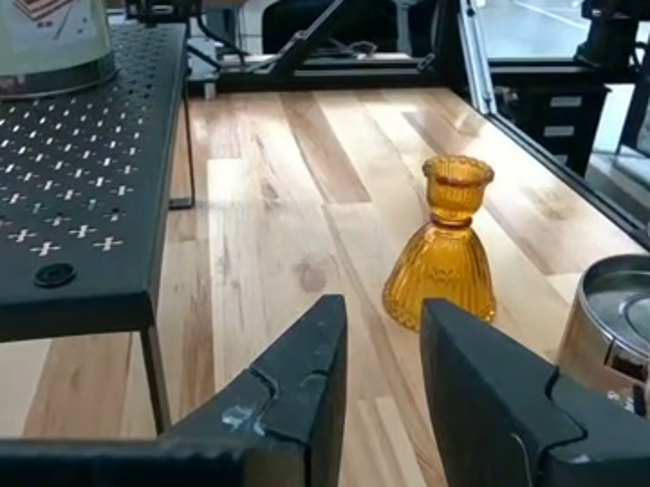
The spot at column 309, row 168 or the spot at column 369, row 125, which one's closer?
spot at column 309, row 168
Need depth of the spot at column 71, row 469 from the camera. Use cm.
3.5
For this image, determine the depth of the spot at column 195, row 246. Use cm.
41.9
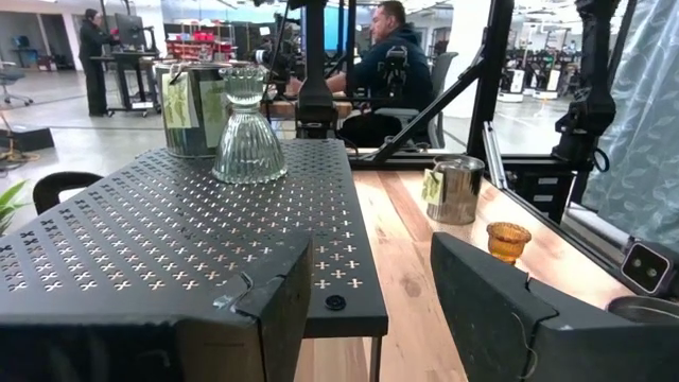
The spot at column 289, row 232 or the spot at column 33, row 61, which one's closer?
spot at column 289, row 232
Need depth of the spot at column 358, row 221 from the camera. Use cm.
22.1
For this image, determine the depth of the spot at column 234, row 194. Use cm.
26.6
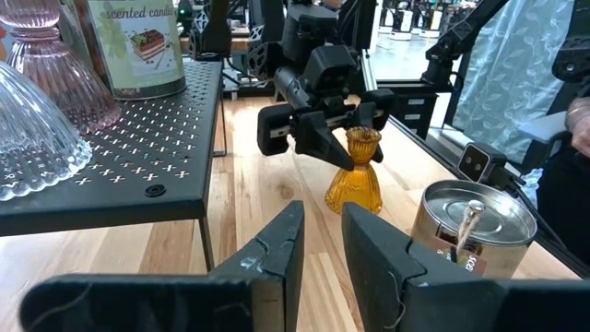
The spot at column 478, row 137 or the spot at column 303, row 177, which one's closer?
spot at column 303, row 177
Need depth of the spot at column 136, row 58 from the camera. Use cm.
25.3
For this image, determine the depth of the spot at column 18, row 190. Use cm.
14.1
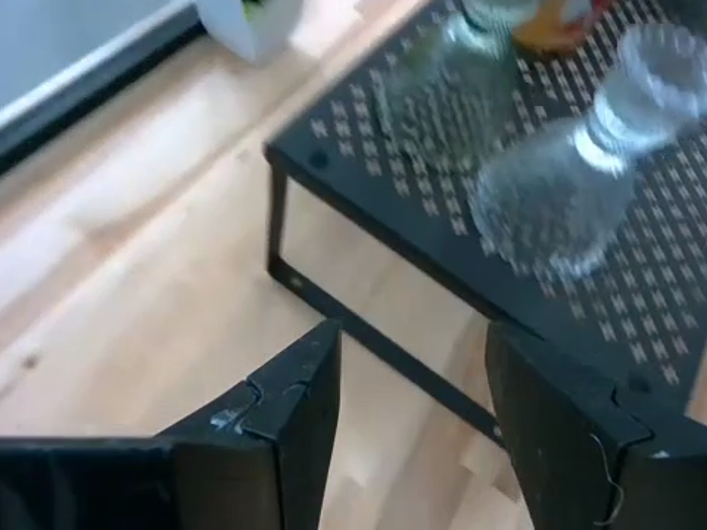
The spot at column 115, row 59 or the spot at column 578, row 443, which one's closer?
spot at column 578, row 443
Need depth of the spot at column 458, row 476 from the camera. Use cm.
30.1
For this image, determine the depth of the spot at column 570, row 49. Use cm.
28.3
